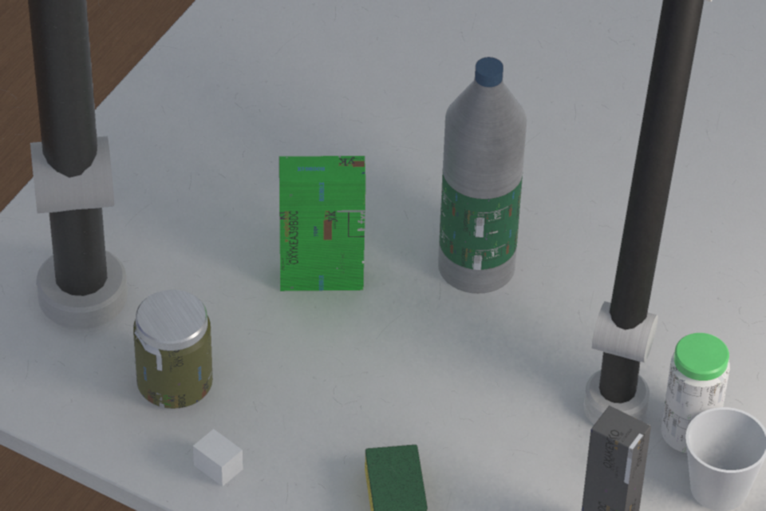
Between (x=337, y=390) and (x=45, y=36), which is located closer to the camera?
(x=45, y=36)

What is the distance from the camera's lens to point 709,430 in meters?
3.05

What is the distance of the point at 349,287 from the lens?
3238 mm

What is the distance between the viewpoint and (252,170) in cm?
336.7

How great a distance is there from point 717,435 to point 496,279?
333 millimetres

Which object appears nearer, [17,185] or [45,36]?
[45,36]

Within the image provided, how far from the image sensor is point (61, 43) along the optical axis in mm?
2914

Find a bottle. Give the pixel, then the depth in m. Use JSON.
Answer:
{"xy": [481, 183], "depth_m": 3.112}

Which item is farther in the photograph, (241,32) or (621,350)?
(241,32)

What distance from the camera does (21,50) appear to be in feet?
15.69

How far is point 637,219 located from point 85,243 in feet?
2.00

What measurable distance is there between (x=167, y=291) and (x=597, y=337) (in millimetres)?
462

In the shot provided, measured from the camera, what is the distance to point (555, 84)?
3473 millimetres

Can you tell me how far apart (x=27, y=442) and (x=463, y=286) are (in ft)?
1.71

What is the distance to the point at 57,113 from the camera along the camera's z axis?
2983 mm

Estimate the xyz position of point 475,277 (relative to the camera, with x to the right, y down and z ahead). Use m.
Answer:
(0.104, 0.024, 3.224)

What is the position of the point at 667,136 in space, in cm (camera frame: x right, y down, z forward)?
(28.3, -11.9, 287.7)

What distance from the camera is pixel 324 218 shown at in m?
3.15

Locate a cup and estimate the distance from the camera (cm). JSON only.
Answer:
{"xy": [724, 456], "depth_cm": 307.2}
